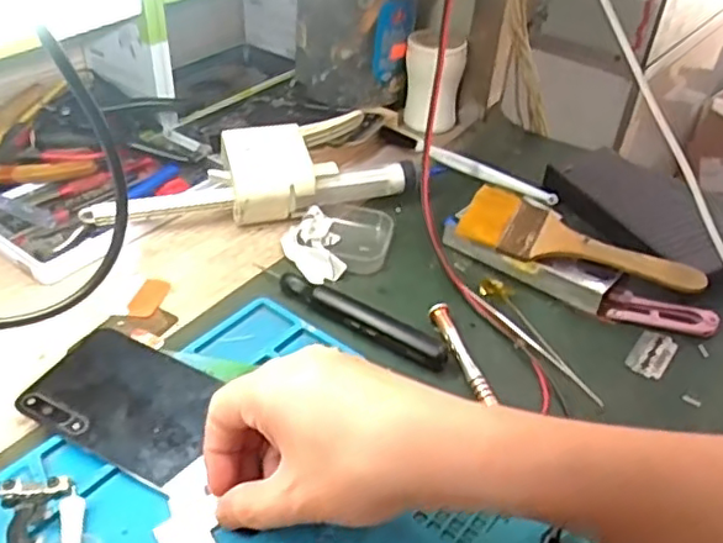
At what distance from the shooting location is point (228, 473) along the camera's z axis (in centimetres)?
33.6

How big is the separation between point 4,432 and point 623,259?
39.6 centimetres

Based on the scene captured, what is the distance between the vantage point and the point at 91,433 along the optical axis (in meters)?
0.375

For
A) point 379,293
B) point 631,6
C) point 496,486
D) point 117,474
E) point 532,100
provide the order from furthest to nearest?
point 631,6 > point 532,100 > point 379,293 > point 117,474 > point 496,486

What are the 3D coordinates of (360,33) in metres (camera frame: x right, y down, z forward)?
(-0.001, -0.212, 0.635)

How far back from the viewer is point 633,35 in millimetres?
1206

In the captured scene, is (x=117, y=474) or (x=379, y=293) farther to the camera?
(x=379, y=293)

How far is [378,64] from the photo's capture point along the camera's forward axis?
0.649 m

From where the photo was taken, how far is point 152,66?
59.6cm

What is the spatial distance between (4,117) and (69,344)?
0.249 m

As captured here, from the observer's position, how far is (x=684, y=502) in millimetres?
268

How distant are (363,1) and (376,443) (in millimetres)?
438

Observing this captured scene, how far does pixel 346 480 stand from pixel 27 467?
18.1 cm

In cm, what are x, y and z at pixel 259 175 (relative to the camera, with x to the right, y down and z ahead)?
(-7.4, -6.9, 51.7)

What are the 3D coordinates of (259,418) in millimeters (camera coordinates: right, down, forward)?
(-43, 63, 303)

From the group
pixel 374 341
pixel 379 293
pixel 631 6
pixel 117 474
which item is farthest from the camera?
pixel 631 6

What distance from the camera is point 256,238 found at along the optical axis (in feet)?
1.758

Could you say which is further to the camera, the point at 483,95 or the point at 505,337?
the point at 483,95

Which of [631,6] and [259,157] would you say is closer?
[259,157]

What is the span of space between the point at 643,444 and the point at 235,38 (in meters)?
0.641

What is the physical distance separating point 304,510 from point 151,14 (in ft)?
1.428

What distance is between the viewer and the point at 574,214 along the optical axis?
586mm

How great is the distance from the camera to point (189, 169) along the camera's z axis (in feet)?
1.892
